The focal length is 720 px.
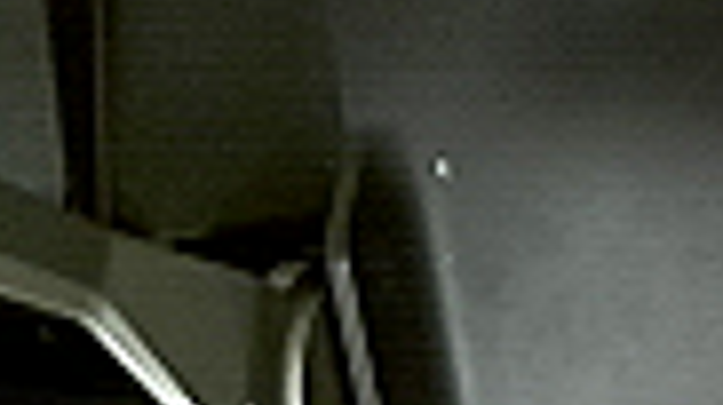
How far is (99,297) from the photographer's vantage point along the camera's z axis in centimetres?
23.3

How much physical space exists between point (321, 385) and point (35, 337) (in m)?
0.121

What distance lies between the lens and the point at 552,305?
0.334m

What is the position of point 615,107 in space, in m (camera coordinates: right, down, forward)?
(0.114, -0.043, 0.319)

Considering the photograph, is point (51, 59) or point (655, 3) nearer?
point (655, 3)

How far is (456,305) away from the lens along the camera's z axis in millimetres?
344

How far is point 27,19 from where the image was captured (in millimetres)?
451

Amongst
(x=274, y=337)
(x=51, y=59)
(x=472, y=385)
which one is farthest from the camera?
(x=51, y=59)

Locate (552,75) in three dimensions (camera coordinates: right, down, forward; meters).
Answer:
(0.088, -0.059, 0.326)

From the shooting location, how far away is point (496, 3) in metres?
0.330

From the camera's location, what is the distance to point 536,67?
0.327 metres

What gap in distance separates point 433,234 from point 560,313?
0.222 feet

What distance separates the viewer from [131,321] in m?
0.242

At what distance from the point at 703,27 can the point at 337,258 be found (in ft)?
0.615

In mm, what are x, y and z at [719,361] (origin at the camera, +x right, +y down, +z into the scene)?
(153, 68, 314)

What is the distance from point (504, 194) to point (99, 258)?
7.17 inches

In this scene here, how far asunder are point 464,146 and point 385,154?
3.9 centimetres

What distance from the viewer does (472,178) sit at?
339mm

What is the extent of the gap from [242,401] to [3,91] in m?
0.300

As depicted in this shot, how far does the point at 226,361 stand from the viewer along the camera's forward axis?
0.906 ft

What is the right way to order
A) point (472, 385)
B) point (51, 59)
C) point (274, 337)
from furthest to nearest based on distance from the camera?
1. point (51, 59)
2. point (472, 385)
3. point (274, 337)

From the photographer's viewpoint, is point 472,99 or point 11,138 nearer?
point 472,99

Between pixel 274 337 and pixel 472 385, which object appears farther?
pixel 472 385
